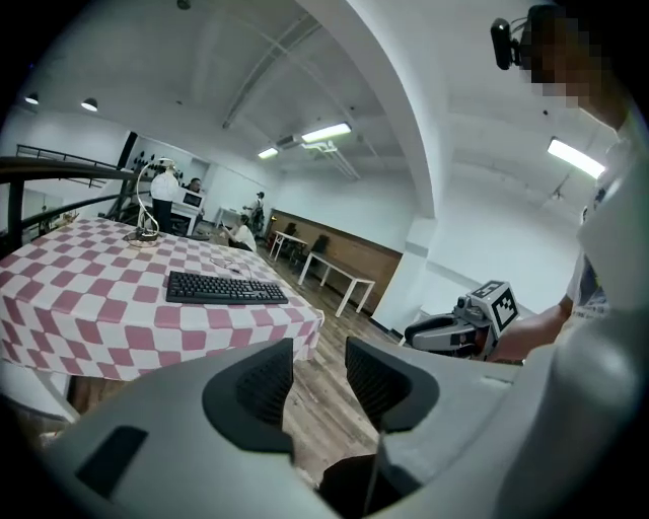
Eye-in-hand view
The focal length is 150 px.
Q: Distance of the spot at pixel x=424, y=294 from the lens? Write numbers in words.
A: two hundred fifty-four centimetres
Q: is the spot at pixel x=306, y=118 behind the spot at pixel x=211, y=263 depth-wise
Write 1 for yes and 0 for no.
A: 1
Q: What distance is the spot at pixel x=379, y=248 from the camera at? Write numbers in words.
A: three hundred thirty-seven centimetres
